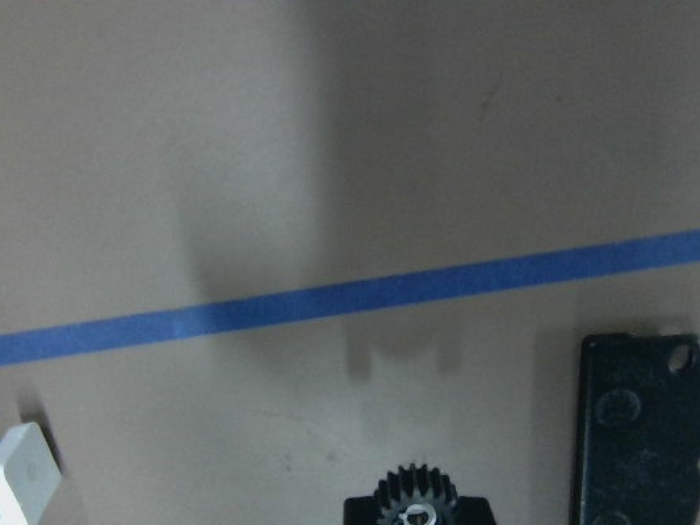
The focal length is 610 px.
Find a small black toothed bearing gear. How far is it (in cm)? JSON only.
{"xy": [415, 499], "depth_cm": 14.7}
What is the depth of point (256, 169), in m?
0.172
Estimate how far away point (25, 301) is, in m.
0.182
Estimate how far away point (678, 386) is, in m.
0.186
